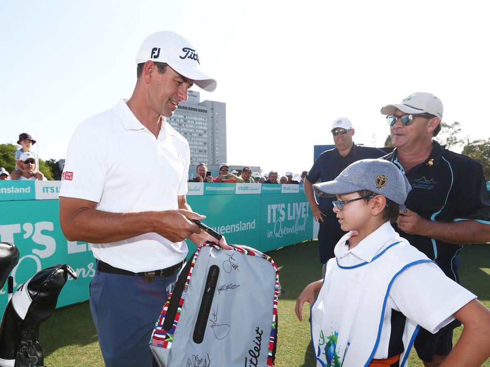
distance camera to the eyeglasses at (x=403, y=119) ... 1322 millimeters.
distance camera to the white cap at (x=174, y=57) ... 990 millimeters.
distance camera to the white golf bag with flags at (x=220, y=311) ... 904 millimeters.
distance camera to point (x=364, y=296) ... 902 millimeters.
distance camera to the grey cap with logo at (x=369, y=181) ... 976 millimeters.
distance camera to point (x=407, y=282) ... 835 millimeters.
